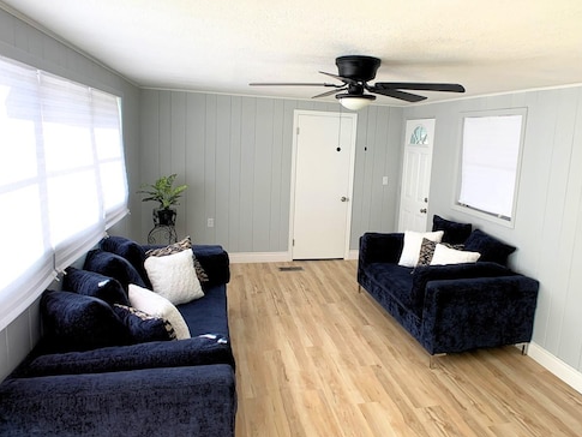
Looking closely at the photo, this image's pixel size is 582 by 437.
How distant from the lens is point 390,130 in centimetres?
598

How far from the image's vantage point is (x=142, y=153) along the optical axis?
5.45 meters

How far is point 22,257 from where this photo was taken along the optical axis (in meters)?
2.14

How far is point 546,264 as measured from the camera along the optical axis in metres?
3.40

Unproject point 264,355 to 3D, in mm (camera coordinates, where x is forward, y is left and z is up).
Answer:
(3500, 201, -1084)

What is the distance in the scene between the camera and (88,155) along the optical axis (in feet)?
10.4

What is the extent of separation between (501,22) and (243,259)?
4.66 meters

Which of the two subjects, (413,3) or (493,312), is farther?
(493,312)

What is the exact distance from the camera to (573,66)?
8.29 feet

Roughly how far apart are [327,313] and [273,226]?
1.90 m

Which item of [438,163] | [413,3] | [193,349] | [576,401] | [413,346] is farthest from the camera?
[438,163]

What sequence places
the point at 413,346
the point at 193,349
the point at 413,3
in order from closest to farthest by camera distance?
the point at 413,3
the point at 193,349
the point at 413,346

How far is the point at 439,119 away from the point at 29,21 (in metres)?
4.12

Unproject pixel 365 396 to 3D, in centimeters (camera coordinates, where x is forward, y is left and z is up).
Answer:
(299, -52, -122)

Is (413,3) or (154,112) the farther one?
(154,112)

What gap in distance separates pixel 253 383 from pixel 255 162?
3224 millimetres

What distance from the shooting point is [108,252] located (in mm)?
3269

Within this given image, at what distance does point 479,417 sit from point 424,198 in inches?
121

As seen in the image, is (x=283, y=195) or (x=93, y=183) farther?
(x=283, y=195)

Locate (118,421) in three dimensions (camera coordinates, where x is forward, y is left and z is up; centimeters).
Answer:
(191, 72, -85)

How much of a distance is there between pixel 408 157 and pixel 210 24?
4171mm

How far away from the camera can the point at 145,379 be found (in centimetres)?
195

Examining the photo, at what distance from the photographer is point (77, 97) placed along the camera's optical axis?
297cm
